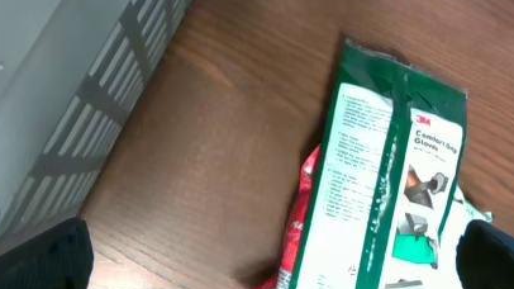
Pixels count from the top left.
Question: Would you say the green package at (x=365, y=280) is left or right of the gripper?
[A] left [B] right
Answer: B

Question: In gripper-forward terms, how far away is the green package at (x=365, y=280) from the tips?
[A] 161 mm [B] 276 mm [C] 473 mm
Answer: A

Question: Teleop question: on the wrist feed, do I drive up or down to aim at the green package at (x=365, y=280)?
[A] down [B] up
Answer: A

